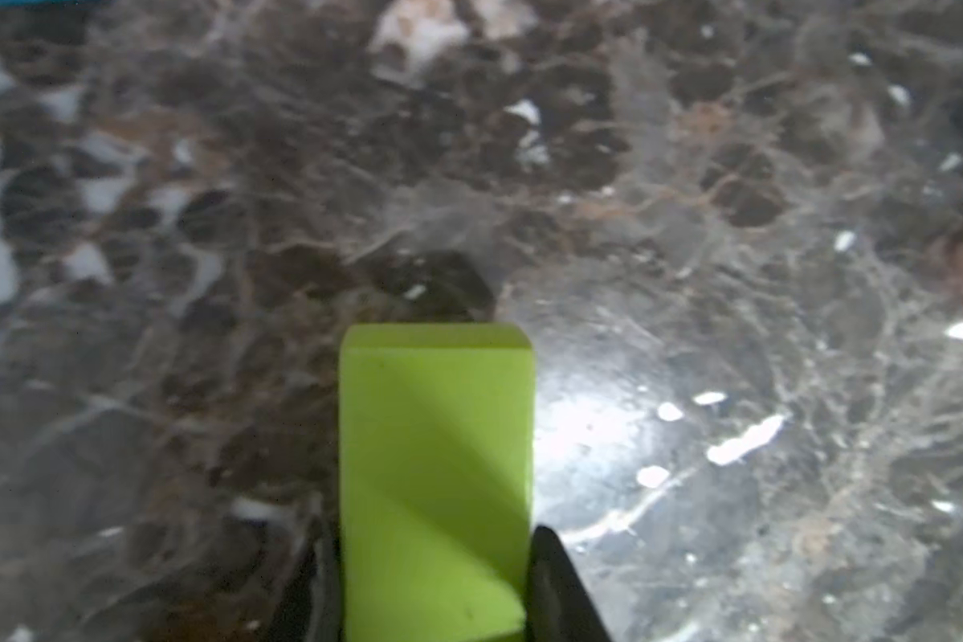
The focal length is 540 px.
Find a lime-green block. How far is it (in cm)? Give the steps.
Pixel: (438, 386)
Endpoints: (341, 529), (529, 529)
Span in pixels = 529 - 341 = 188 px
True span ≈ 2.9 cm
Depth = focal length * true span / span in pixels = 540 * 2.9 / 188 = 8.3 cm
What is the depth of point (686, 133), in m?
0.10
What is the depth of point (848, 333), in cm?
11.6
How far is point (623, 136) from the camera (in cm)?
10.0
